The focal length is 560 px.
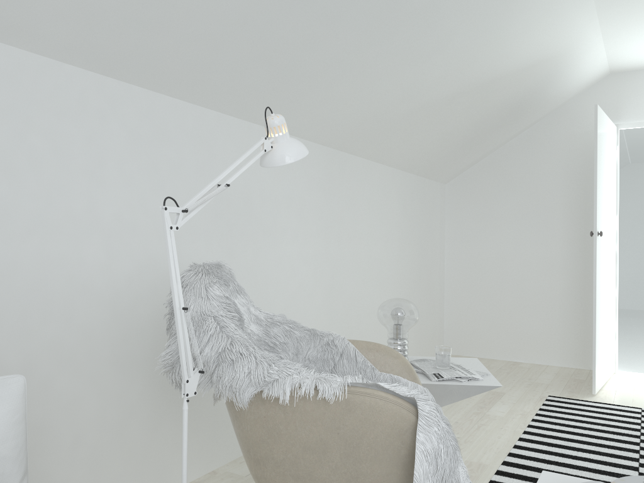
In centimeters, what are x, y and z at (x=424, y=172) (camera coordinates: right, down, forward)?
(87, -59, 472)

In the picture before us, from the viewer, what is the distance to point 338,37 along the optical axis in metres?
2.45

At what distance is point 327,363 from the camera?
194cm

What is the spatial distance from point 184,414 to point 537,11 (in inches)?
115

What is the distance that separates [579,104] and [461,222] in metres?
1.42

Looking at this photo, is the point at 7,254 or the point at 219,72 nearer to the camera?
the point at 7,254

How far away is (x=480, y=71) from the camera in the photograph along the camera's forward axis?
11.3 ft

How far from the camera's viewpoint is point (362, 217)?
382cm

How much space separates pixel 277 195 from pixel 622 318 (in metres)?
7.17

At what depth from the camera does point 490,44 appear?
3190mm

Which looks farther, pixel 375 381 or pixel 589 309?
pixel 589 309

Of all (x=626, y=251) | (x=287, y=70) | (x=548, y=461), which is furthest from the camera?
(x=626, y=251)

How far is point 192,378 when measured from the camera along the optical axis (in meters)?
1.22

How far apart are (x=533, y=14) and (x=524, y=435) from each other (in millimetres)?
2318

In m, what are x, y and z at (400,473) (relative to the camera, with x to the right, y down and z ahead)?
(0.20, 0.58, 1.39)

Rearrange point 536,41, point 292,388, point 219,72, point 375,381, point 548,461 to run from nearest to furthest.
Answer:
point 292,388 < point 375,381 < point 219,72 < point 548,461 < point 536,41

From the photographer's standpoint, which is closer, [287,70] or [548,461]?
[287,70]

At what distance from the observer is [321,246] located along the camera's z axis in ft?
11.0

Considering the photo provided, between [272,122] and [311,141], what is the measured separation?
1786 mm

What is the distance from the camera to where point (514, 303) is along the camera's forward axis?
502 cm

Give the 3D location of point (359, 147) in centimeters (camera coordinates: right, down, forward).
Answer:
(24, -61, 362)

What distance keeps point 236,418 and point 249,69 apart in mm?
1478

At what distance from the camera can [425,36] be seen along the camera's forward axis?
278 centimetres
